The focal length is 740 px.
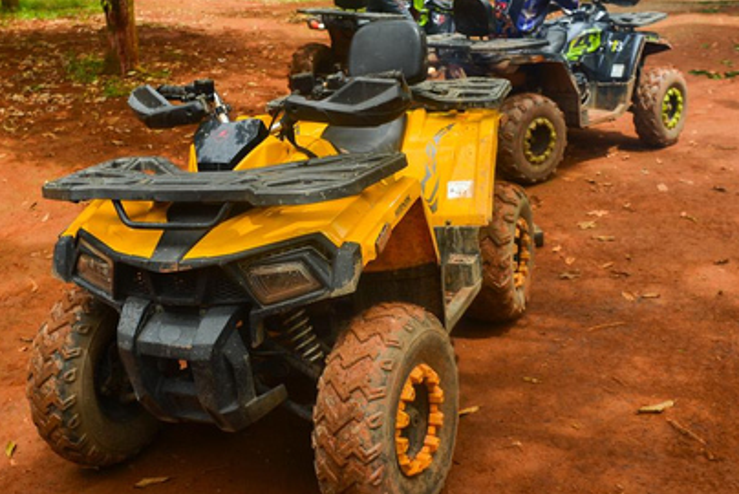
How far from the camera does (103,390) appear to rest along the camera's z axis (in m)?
3.05

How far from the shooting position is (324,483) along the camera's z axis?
8.50 feet

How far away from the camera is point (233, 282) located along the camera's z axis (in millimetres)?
2560

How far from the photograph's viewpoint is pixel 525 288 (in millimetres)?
4344

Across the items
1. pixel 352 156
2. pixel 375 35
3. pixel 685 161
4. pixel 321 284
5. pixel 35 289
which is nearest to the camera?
pixel 321 284

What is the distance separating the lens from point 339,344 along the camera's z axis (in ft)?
8.87

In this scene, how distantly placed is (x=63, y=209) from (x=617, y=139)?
5653mm

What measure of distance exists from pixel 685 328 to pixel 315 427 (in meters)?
2.48

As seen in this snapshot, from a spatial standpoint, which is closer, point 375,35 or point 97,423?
point 97,423

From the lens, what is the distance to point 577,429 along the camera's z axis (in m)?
3.36

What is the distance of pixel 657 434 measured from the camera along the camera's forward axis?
3.30 metres

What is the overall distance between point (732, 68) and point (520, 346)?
364 inches

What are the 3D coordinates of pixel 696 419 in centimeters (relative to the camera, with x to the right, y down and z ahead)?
(141, 74, 339)

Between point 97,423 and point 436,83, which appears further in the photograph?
point 436,83

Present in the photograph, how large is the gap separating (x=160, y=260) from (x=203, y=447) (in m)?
1.24

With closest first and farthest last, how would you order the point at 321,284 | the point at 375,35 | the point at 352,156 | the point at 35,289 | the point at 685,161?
the point at 321,284, the point at 352,156, the point at 375,35, the point at 35,289, the point at 685,161

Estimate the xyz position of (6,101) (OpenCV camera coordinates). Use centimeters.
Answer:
(-477, -191, 945)

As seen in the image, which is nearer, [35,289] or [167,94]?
[167,94]

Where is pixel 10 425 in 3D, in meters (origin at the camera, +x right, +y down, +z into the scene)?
(-1.72, 0.84, 3.59)

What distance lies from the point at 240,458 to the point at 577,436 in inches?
56.7

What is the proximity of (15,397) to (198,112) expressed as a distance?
185cm

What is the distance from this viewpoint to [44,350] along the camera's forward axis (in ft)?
9.65

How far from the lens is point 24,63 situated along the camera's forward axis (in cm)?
1165
